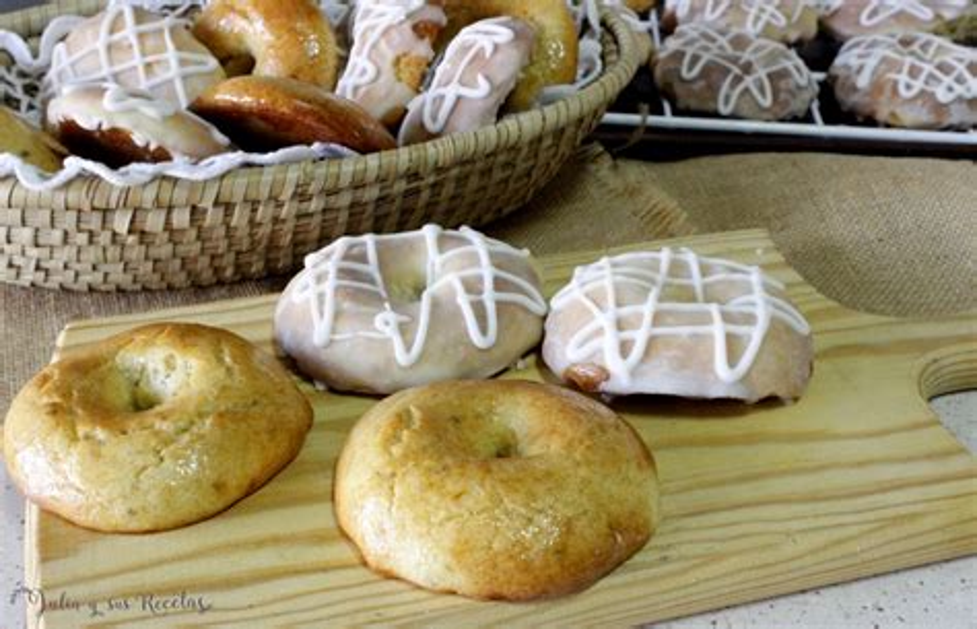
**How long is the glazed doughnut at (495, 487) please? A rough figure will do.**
close to 9cm

